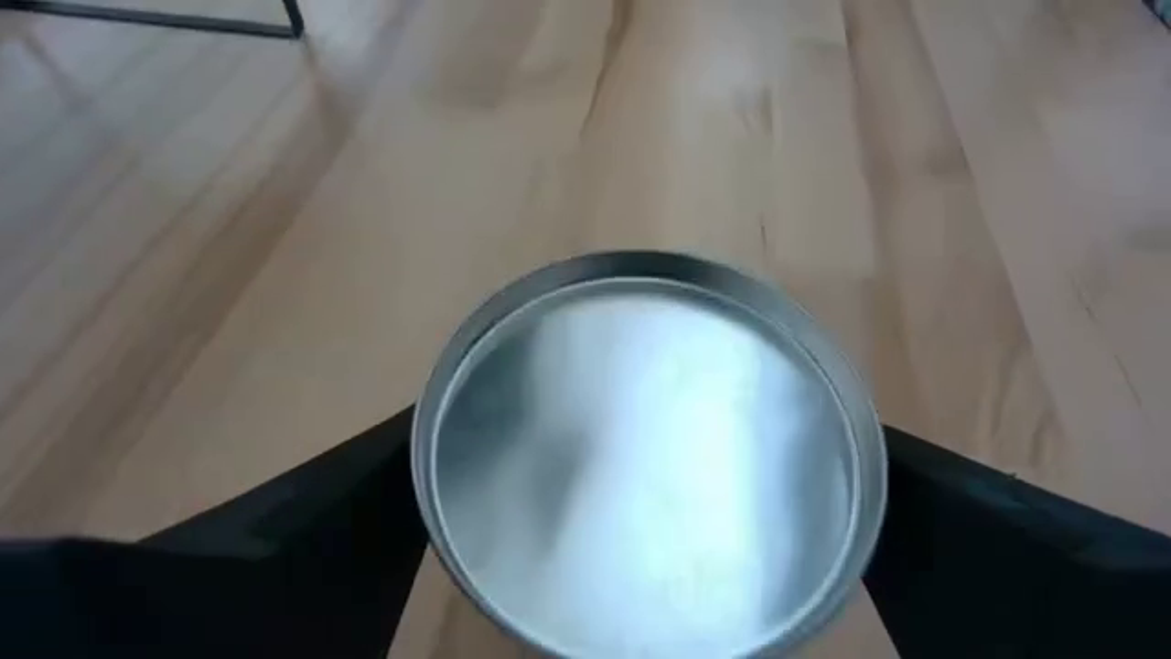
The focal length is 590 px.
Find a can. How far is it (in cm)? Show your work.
Position in the image: (648, 454)
Endpoints: (412, 453), (884, 453)
Size in the image = 884 - 412 = 472 px
Physical size ≈ 7.0 cm
Distance from the camera = focal length · physical size / size in the image = 590 · 7.0 / 472 = 8.8 cm
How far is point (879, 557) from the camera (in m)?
0.088
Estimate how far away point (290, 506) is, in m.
0.065
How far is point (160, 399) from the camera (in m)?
0.204
